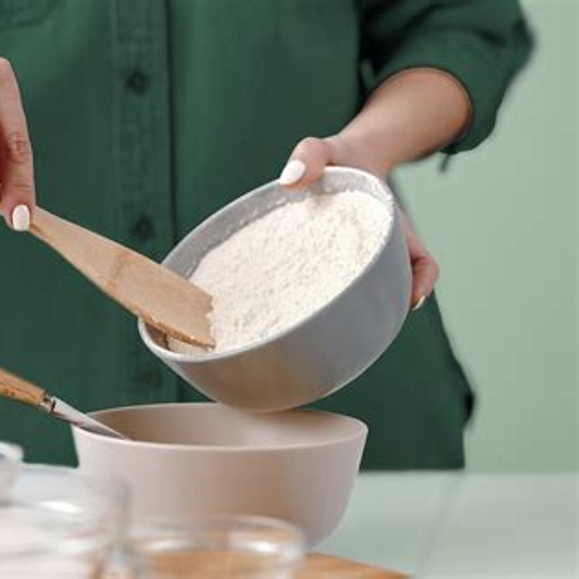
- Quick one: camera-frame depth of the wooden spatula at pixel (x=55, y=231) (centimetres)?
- 119.3 centimetres
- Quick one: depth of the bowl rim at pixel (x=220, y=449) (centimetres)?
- 107.3 centimetres
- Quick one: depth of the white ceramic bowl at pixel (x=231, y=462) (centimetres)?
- 107.5 centimetres
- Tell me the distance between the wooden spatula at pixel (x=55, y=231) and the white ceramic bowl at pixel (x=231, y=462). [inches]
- 7.3 inches
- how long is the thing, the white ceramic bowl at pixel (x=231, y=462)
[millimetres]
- 135 millimetres
